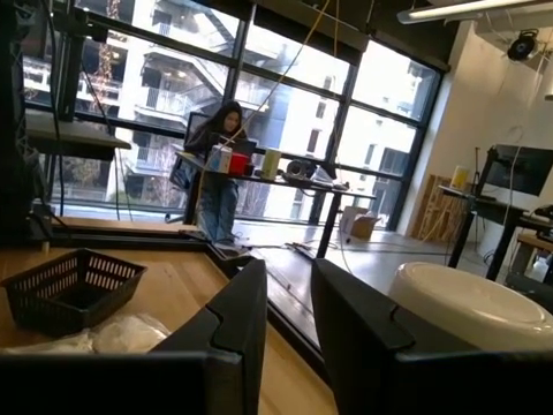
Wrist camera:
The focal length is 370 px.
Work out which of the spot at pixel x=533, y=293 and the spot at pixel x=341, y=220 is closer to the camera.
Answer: spot at pixel x=533, y=293
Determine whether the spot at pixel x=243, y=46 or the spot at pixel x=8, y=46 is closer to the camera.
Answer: spot at pixel x=8, y=46
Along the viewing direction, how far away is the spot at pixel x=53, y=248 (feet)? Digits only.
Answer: 2.1
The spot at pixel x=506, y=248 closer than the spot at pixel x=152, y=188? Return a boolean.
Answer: True
